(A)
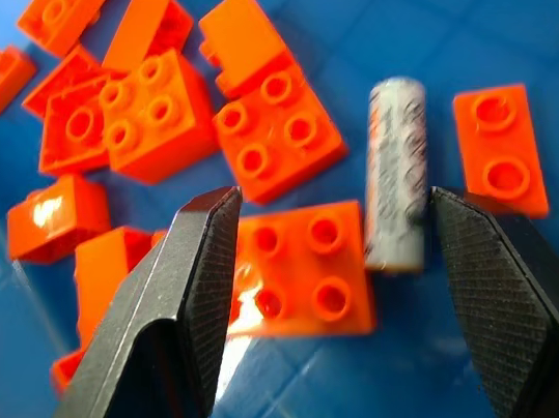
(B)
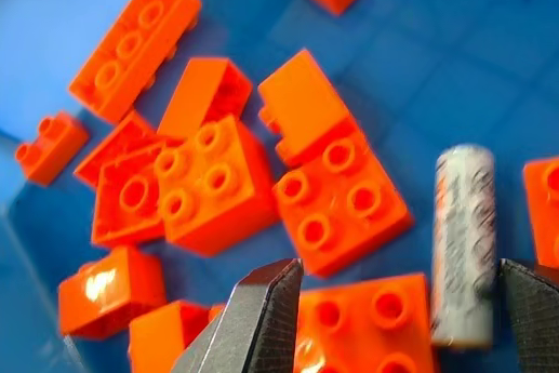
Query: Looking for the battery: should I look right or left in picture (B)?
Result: right
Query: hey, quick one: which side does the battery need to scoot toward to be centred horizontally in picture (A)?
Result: left
